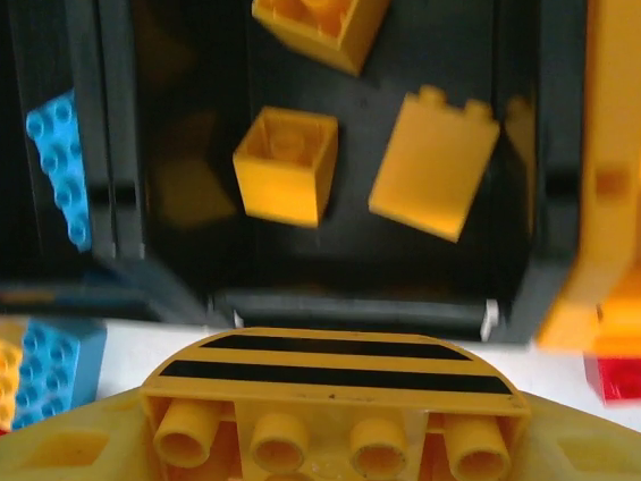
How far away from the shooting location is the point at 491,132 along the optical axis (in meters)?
0.140

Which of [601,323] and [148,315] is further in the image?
[148,315]

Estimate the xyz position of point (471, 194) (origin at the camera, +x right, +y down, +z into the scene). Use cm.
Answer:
(4.9, -1.5, 14.4)

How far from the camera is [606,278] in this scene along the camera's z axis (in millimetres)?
104

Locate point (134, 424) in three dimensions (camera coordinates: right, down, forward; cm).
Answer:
(-3.0, 3.0, 7.2)

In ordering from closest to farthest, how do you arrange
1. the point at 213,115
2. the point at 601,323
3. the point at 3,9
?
the point at 601,323 → the point at 213,115 → the point at 3,9

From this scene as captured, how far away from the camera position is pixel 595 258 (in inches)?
3.87

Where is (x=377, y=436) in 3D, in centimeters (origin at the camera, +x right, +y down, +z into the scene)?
(0.9, 3.0, 6.8)

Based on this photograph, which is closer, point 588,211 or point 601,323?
point 588,211

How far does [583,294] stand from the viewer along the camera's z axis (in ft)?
0.368

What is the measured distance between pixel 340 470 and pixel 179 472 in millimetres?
27

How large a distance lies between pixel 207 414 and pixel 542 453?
2.03 inches

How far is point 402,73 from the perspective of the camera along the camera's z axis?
17.4cm

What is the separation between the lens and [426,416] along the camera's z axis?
0.069 m

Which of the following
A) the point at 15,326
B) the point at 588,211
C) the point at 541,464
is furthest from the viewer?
the point at 15,326

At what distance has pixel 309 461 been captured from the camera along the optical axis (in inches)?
2.96

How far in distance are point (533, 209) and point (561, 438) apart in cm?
5.2

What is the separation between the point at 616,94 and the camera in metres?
0.093

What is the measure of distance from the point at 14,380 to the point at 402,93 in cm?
23.3

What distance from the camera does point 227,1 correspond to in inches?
6.77

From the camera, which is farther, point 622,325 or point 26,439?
point 622,325

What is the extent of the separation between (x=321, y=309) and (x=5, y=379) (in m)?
0.184

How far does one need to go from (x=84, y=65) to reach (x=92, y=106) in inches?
0.43
